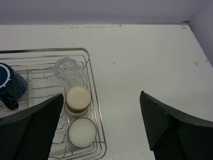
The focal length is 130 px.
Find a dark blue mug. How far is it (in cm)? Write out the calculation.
Pixel: (10, 81)
Edges: (13, 69), (13, 110)
Span in pixels = 110 - 69 = 41 px
True span ≈ 10.6 cm
Depth = focal length * true span / span in pixels = 130 * 10.6 / 41 = 33.6 cm
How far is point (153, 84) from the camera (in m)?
0.540
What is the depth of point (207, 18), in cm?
71.6
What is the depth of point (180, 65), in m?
0.623
